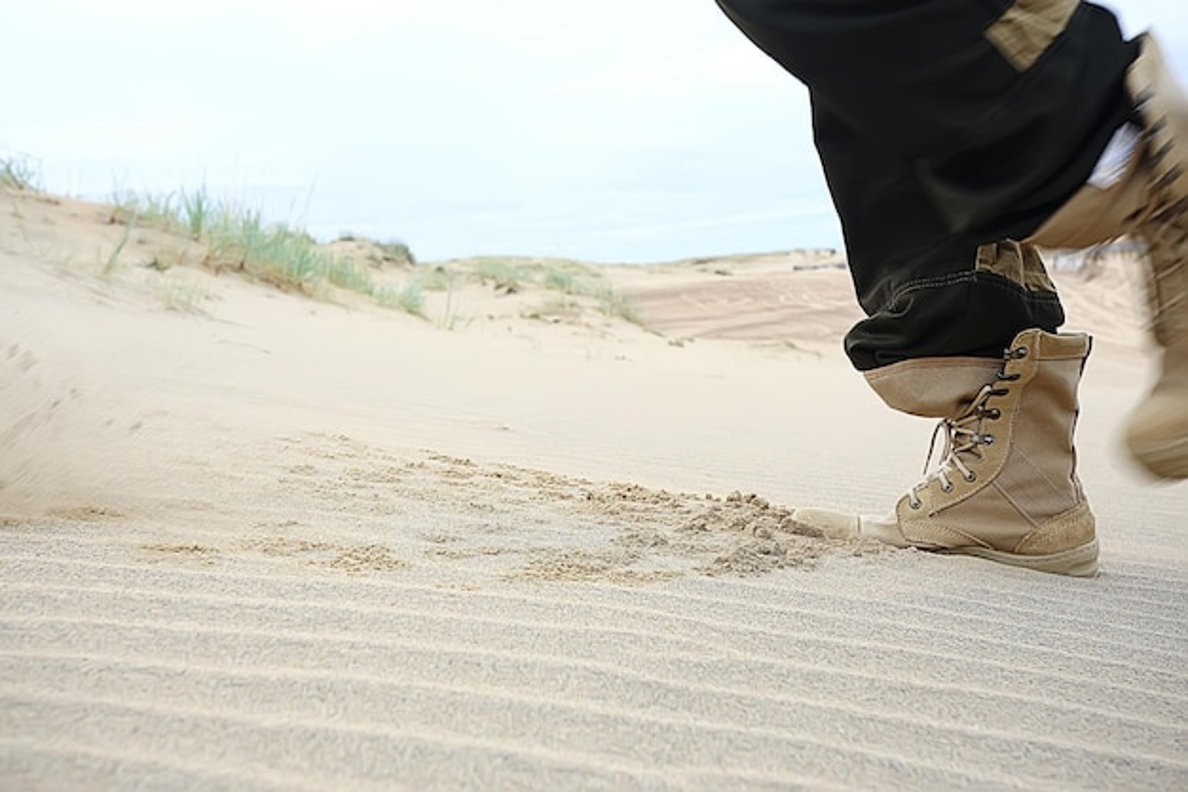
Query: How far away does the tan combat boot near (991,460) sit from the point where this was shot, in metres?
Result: Roughly 1.741 metres
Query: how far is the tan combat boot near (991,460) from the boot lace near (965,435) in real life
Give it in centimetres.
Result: Roughly 4.0 centimetres
